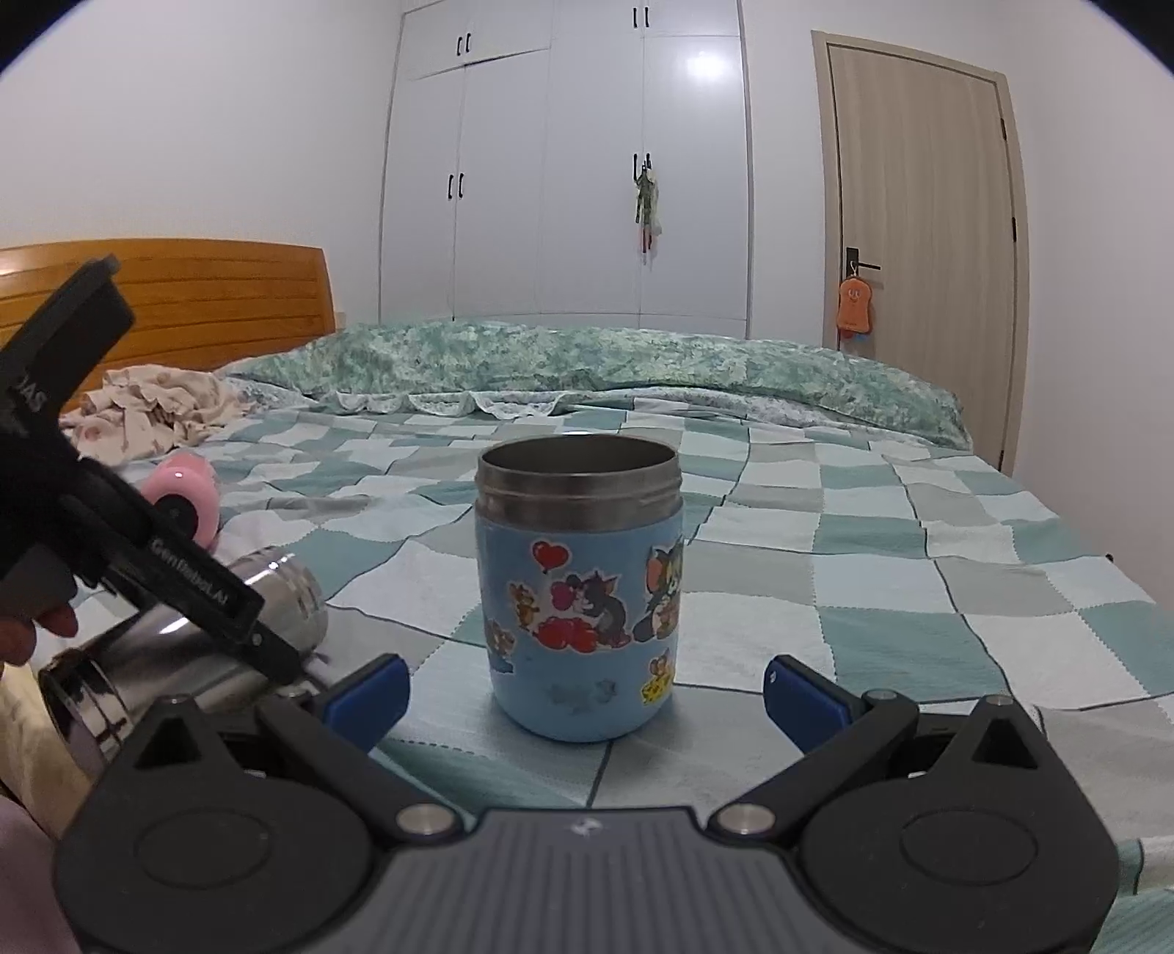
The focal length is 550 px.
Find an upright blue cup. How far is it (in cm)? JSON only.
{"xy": [579, 595], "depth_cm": 18.5}
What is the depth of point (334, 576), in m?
0.355
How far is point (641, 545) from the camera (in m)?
0.187
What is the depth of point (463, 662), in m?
0.267
